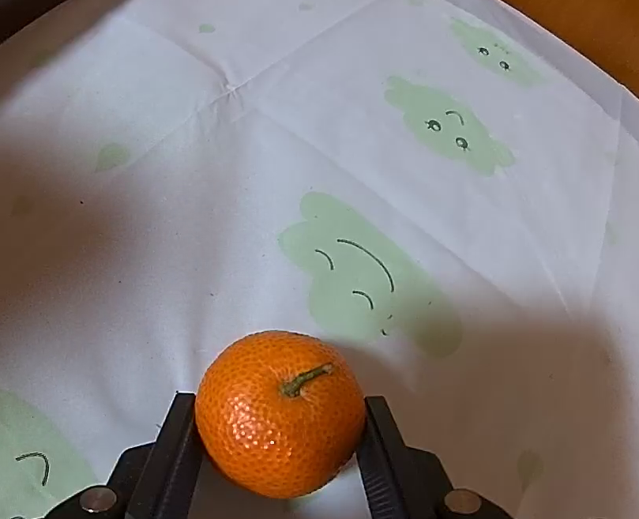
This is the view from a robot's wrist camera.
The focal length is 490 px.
closer to camera: point column 307, row 381 or point column 27, row 191? Answer: Point column 307, row 381
How far away does the stemmed mandarin @ column 283, row 427 sit from the point where this was shot, in millimetres? Answer: 94 mm
Depth reading at point column 441, row 148, in millimetres? Answer: 203 mm
If you stretched a string from the white tablecloth @ column 212, row 58 straight to the stemmed mandarin @ column 283, row 427, how long would it be, in millimetres? Answer: 158 mm
